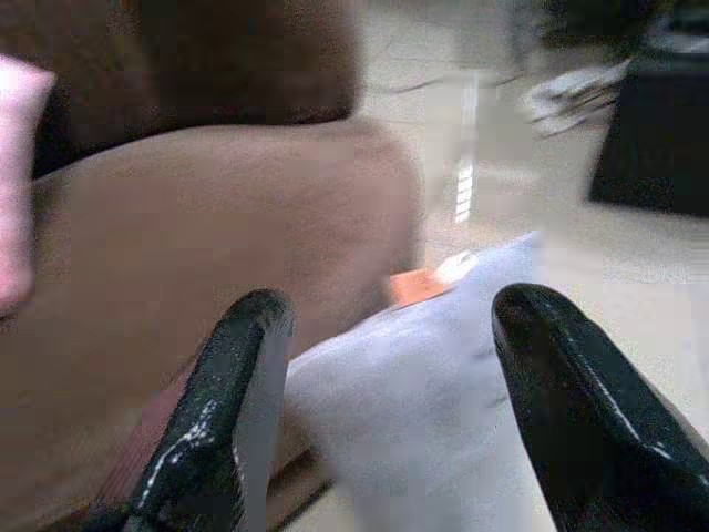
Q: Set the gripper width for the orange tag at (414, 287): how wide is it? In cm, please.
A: I'd say 4.2 cm.
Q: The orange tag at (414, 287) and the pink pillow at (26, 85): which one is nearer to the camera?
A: Looks like the orange tag.
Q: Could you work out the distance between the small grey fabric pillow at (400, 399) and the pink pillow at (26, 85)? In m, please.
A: ~0.555 m
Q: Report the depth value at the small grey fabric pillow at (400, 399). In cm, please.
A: About 35.9 cm from the camera.
